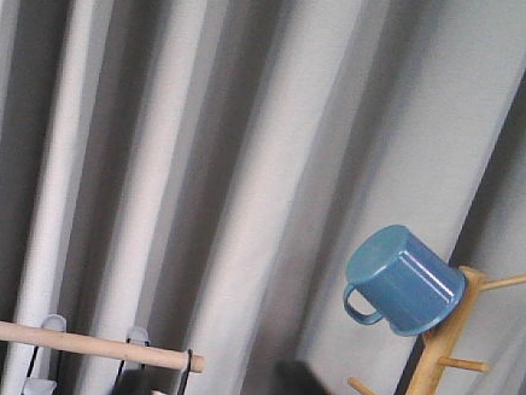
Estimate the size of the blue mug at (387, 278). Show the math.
True span ≈ 9.0 cm
Opposite edges: (354, 252), (440, 322)
Span in the image = √((440 - 354)² + (322 - 252)²) = 111 px
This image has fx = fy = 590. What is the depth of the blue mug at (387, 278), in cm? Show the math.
Distance from the camera = focal length × true span / span in the image = 590 × 9.0 / 111 = 47.8 cm
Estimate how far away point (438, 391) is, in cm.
67.9
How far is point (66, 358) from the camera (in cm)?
59.9
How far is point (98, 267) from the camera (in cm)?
61.1
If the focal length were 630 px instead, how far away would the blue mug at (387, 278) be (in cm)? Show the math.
Distance from the camera = focal length × true span / span in the image = 630 × 9.0 / 111 = 51.1 cm
